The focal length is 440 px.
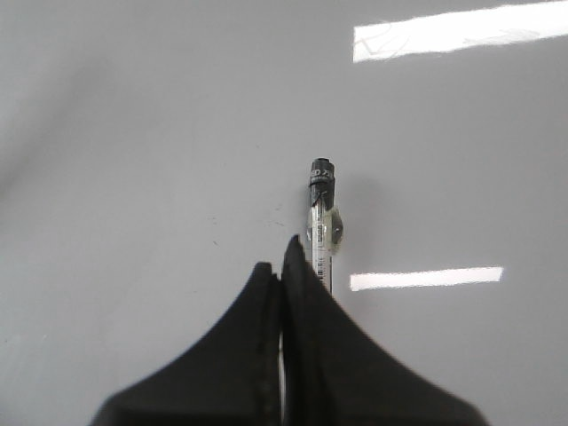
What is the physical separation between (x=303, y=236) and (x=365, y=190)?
2.58 inches

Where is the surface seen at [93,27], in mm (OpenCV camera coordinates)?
(-189, -166, 437)

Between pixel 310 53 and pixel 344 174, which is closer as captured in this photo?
pixel 344 174

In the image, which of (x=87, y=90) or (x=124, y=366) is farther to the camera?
(x=87, y=90)

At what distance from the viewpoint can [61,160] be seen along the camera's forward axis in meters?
0.402

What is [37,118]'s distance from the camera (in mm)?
416

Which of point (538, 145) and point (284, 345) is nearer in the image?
point (284, 345)

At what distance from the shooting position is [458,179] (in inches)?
14.58

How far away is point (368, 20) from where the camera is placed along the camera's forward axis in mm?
417

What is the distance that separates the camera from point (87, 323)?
362mm

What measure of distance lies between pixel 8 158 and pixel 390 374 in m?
0.440

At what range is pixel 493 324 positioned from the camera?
33.8cm

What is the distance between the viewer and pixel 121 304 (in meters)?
0.364

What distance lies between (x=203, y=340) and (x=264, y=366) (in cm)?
1.4

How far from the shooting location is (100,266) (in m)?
0.373

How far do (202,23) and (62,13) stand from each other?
0.145 meters

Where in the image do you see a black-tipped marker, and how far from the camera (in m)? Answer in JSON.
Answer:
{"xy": [319, 209], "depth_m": 0.345}

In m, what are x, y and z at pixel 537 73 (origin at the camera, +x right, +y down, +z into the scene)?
(0.223, -0.107, 0.390)
